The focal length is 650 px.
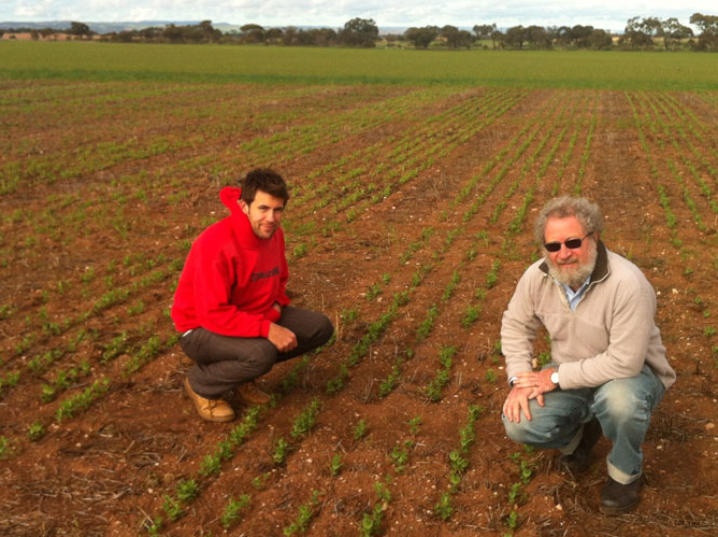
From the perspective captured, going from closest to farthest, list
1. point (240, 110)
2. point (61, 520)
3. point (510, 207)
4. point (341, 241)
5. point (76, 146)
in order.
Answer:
point (61, 520), point (341, 241), point (510, 207), point (76, 146), point (240, 110)

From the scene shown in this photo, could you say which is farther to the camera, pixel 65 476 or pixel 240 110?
pixel 240 110

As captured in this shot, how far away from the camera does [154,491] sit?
4006 mm

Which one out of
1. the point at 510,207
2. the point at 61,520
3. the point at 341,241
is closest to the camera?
the point at 61,520

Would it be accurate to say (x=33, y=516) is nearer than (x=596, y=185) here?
Yes

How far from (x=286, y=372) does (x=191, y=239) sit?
417 cm

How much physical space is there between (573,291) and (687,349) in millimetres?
2707

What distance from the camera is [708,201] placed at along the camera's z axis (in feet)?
34.9

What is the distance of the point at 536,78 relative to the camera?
138 ft

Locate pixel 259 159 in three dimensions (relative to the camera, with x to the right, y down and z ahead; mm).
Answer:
(-2223, -2441, 14719)

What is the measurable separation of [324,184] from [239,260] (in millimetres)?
7959

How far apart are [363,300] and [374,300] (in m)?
0.11

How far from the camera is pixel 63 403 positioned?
16.1 ft

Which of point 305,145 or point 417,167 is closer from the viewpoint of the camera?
point 417,167

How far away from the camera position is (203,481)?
13.4 feet

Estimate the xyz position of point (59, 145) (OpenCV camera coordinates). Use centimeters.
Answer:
(-725, -298, 1608)

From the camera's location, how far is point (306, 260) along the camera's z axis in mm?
8137

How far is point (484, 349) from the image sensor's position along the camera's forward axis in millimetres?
5784

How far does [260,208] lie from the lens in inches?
167

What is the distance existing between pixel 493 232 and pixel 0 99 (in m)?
24.0

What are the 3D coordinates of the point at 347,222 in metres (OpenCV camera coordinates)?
(-0.16, -0.69, 9.73)

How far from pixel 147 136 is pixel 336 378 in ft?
47.1

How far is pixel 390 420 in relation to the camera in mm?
4722
